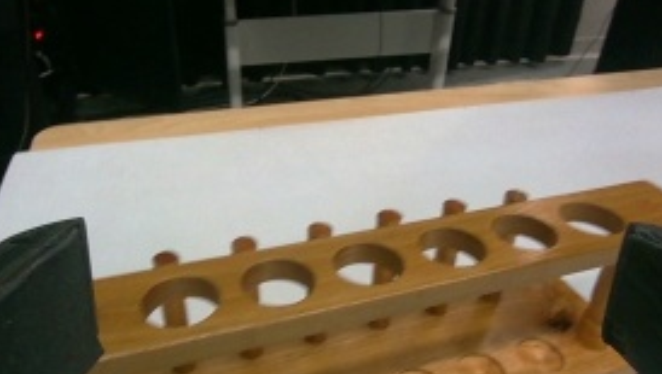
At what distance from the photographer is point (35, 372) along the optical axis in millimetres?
66

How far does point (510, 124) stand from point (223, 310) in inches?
15.72

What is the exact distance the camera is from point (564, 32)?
2600 millimetres

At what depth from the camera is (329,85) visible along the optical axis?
2260 millimetres

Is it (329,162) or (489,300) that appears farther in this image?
(329,162)

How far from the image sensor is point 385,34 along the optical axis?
6.100ft

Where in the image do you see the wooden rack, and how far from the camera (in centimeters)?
(356, 339), 23.4 centimeters

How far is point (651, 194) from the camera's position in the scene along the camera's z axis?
218mm

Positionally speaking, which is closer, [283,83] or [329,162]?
[329,162]

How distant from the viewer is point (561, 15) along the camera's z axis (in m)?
2.56

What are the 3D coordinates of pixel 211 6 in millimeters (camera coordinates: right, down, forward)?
(-481, -722, 2118)

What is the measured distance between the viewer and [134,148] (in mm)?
419

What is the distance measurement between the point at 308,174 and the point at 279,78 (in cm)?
194.0

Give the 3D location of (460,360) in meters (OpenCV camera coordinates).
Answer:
(0.056, 0.076, 0.228)

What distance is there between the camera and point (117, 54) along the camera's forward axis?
1769 millimetres

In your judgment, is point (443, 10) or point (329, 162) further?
point (443, 10)

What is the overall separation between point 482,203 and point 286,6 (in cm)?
184.0

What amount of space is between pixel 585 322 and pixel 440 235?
9.5 cm
